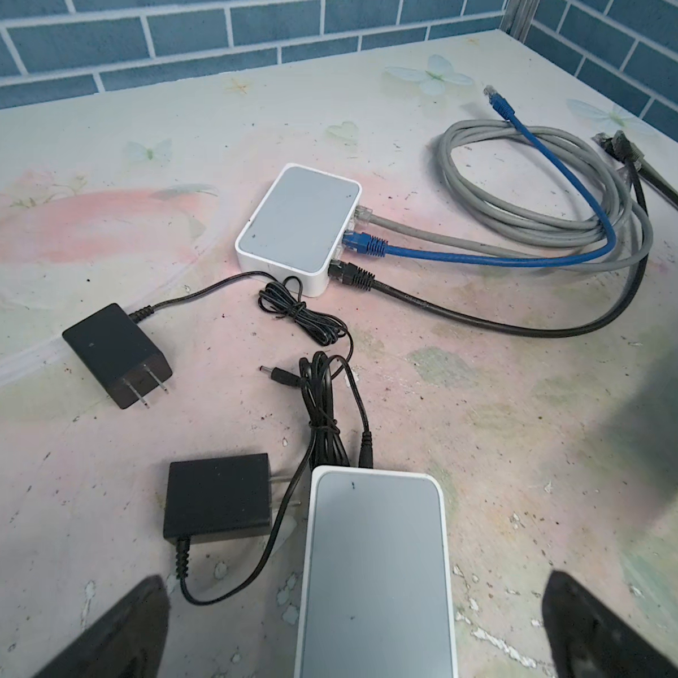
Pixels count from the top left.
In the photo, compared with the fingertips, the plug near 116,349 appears higher.
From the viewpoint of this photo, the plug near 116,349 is 22.2 centimetres away.
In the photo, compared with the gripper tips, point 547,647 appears lower.
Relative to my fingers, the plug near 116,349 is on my left.
